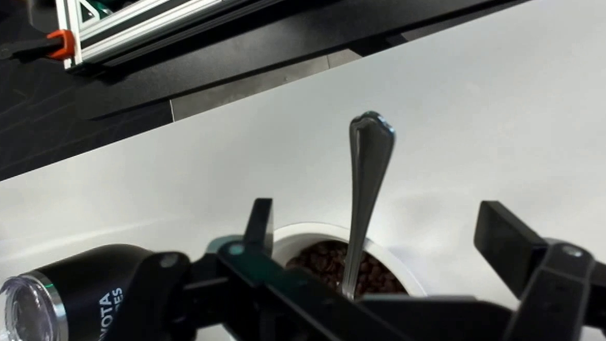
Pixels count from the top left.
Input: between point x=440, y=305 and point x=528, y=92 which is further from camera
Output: point x=528, y=92
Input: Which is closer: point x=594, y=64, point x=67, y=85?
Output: point x=594, y=64
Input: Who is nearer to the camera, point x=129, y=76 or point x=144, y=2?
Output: point x=144, y=2
